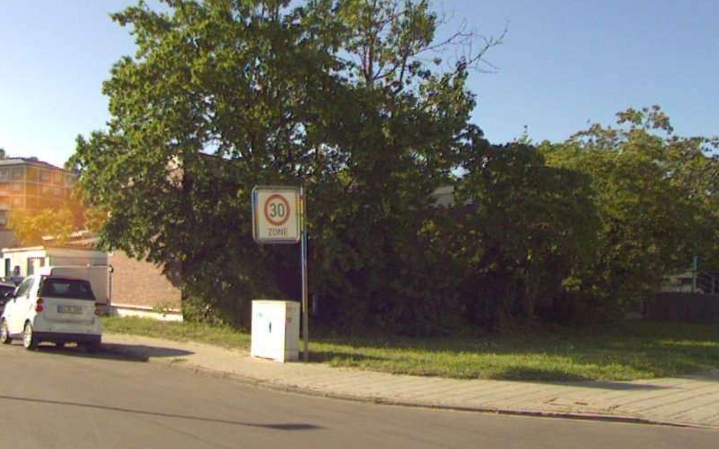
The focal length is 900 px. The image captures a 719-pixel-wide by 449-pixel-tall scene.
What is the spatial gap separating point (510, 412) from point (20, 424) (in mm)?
5709

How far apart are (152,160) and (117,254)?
27.7 feet

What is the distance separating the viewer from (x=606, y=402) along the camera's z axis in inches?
456

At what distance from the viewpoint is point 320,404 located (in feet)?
35.7

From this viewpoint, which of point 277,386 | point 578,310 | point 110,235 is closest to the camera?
point 277,386

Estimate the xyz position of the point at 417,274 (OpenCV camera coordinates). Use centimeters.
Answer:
(139, 124, 2347)

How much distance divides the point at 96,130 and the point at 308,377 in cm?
1274

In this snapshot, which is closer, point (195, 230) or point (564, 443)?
point (564, 443)

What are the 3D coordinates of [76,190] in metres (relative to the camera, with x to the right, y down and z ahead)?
(-7.25, -0.88, 22.25)

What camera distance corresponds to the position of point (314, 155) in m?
22.9

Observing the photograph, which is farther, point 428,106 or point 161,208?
point 428,106

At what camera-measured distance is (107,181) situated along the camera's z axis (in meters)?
20.4

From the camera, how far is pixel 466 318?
2415 cm

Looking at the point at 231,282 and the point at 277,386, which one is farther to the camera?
the point at 231,282

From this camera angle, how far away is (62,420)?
8709 mm

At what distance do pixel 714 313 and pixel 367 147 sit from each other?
1644cm

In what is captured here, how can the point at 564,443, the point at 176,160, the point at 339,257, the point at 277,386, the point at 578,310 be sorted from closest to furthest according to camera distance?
the point at 564,443, the point at 277,386, the point at 339,257, the point at 176,160, the point at 578,310

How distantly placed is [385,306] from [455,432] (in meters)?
16.5

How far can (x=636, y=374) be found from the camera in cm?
1443

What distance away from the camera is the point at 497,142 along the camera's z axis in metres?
24.8

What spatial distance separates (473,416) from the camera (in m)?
10.5

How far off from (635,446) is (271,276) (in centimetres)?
1739

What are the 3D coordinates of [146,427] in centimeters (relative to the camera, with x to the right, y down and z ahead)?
(-208, 192, 851)
